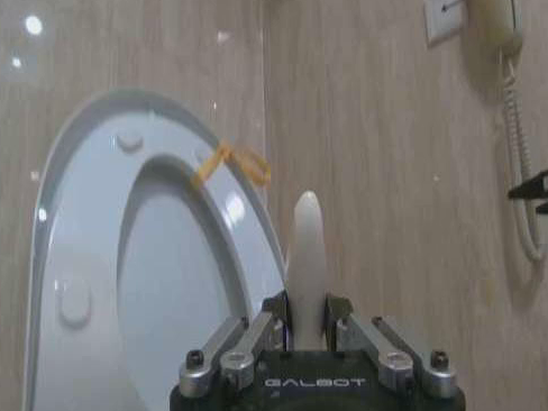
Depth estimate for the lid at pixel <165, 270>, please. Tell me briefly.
54.8 centimetres.
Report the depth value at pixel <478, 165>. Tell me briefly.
Roughly 70.6 centimetres.
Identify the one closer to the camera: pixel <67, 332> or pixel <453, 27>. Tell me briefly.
Going with pixel <67, 332>.
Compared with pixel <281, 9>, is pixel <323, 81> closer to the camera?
yes
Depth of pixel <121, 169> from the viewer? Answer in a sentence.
I'd say 50.5 centimetres.
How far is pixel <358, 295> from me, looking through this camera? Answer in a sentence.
I'd estimate 88.1 centimetres.
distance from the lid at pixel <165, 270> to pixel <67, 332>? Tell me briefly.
roughly 16.6 centimetres
